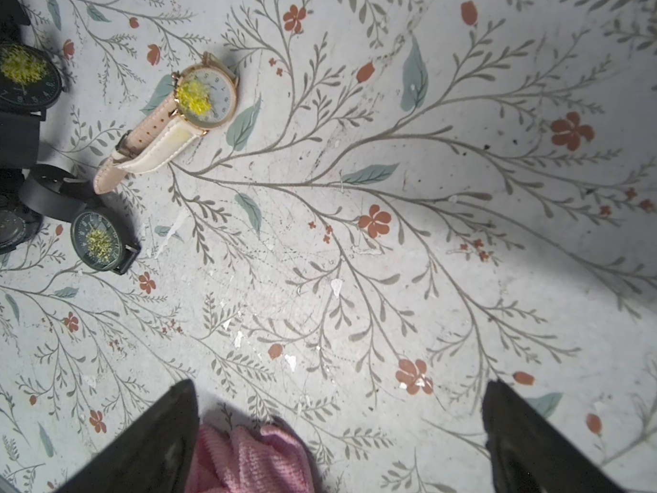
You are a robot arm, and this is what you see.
The vertical direction in the picture that takes the beige watch located at (198, 108) to the black watch located at (54, 193) is down.
Direction to move the gripper sideways, toward the pink cloth located at (246, 473): left.
For the pink cloth located at (246, 473) to end up where the black watch located at (54, 193) is, the camera-frame move is 129 millimeters to the left, 145 millimeters up and 27 millimeters forward.
